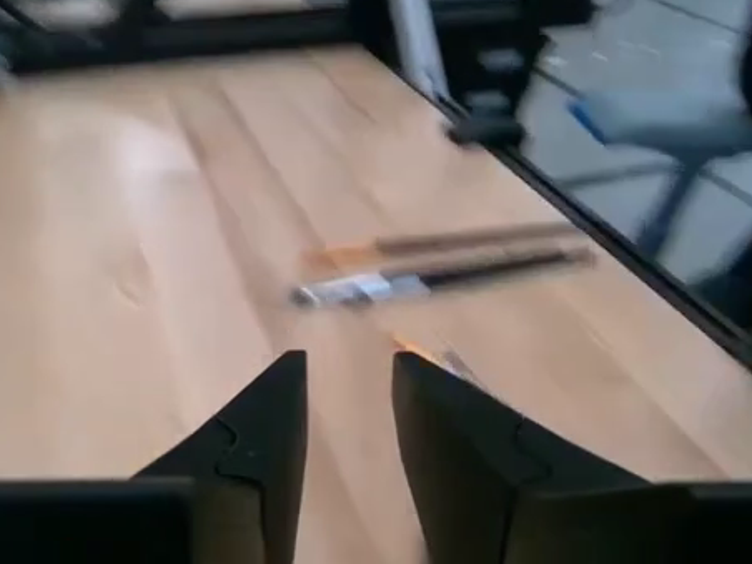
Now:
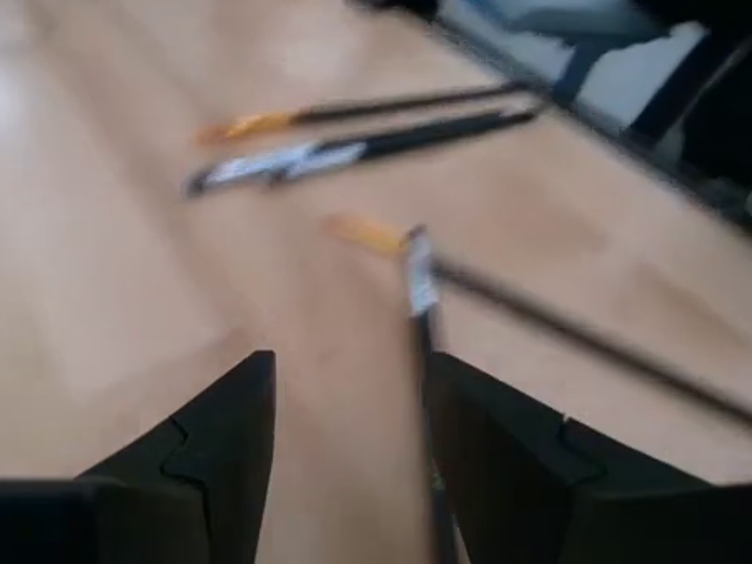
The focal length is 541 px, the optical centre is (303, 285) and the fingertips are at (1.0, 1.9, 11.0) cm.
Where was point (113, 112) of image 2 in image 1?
[243, 232]
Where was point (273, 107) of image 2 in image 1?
[365, 235]
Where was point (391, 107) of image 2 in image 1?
[463, 241]
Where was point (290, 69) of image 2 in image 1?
[382, 199]
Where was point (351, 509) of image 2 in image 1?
out of view
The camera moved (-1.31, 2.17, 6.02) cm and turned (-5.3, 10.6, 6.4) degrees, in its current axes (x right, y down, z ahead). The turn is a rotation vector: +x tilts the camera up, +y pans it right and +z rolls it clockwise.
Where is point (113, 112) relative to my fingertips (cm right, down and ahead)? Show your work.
Match in image 1: (243, 232)
Lens distortion: small
Without the rotation = (243, 232) rotated by (5.3, -10.6, -6.4) degrees = (128, 191)
Disparity in y = 191 - 112 = 79 px
Pixels from centre = 191 - 285 = -94 px
Depth = (focal length * move down - pixels from centre * move ahead) / disparity = (541 * 2.17 - (-94) * 6.02) / 79 = (1173.97 - (-565.88)) / 79 = 1739.85 / 79 = 22.0 cm
Right of the camera = (x - centre x) * depth / focal length = (113 - 303) * 22.0 / 541 = -7.7 cm
Down from the camera = (y - centre y) * depth / focal length = (112 - 285) * 22.0 / 541 = -7.0 cm
From the fingertips = (right, down, depth) - fingertips = (-7.7, -7.0, 22.0) - (1.0, 1.9, 11.0) = (-8.7, -8.9, 11.0) cm
Is that point where the fingertips would close? no
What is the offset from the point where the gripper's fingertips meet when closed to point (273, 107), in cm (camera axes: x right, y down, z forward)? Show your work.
Match in image 1: (365, 235)
Lens distortion: small
Without the rotation = (365, 235) rotated by (5.3, -10.6, -6.4) degrees = (256, 183)
Disparity in y = 183 - 107 = 76 px
Pixels from centre = 183 - 285 = -102 px
Depth = (focal length * move down - pixels from centre * move ahead) / disparity = (541 * 2.17 - (-102) * 6.02) / 76 = (1173.97 - (-614.04)) / 76 = 1788.01 / 76 = 23.5 cm
Right of the camera = (x - centre x) * depth / focal length = (273 - 303) * 23.5 / 541 = -1.3 cm
Down from the camera = (y - centre y) * depth / focal length = (107 - 285) * 23.5 / 541 = -7.7 cm
From the fingertips = (right, down, depth) - fingertips = (-1.3, -7.7, 23.5) - (1.0, 1.9, 11.0) = (-2.3, -9.6, 12.5) cm
Is that point where the fingertips would close? no
